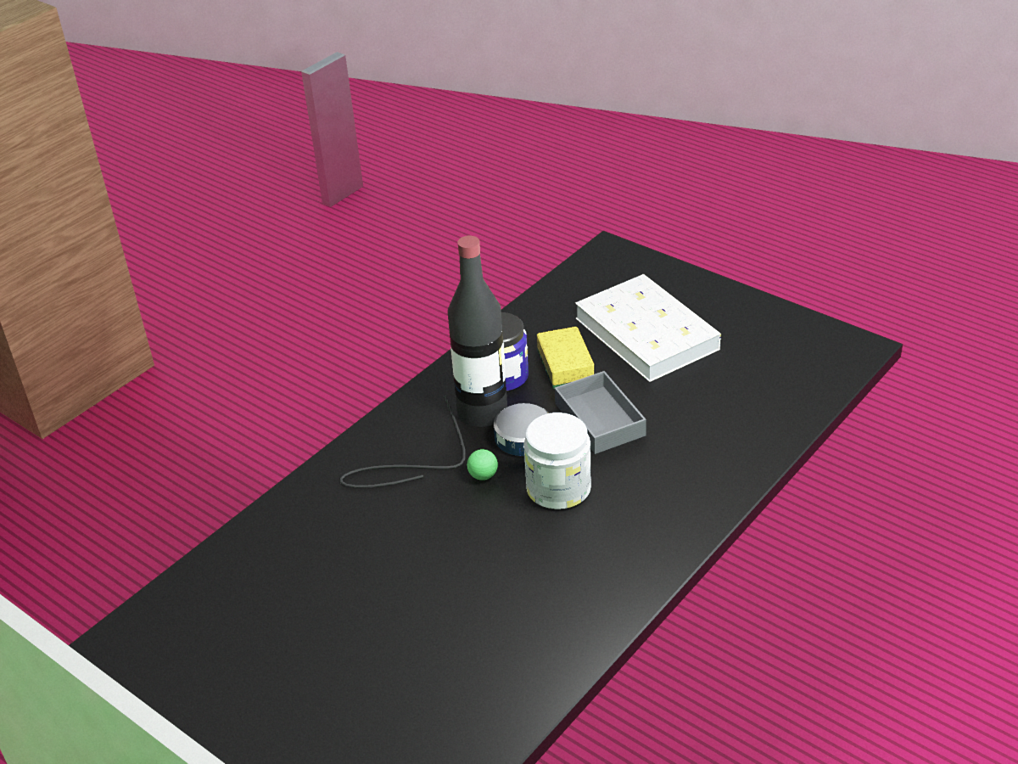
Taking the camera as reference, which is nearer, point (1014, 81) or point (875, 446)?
point (875, 446)

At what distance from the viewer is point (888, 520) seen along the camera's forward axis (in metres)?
3.100

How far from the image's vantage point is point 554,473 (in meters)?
1.825

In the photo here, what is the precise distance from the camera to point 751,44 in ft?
14.228

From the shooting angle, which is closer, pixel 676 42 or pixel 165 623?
pixel 165 623

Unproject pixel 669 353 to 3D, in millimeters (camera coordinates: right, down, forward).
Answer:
(245, -43, 2077)

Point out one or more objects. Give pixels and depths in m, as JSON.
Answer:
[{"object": "jar", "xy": [557, 461], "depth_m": 1.816}]

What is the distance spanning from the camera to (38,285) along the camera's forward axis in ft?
10.760

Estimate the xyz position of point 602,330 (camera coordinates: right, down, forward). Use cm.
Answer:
(14.8, -8.1, 215.0)

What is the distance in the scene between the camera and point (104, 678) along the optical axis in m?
1.327

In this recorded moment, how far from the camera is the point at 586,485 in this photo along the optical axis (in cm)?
186.8

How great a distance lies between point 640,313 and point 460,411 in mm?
349

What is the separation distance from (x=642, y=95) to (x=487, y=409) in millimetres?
2816

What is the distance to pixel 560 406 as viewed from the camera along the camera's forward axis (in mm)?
2030

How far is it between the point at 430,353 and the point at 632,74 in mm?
1438

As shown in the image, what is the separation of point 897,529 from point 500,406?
1.421m

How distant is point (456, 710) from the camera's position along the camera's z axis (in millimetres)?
1620

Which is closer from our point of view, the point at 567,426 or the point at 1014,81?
the point at 567,426
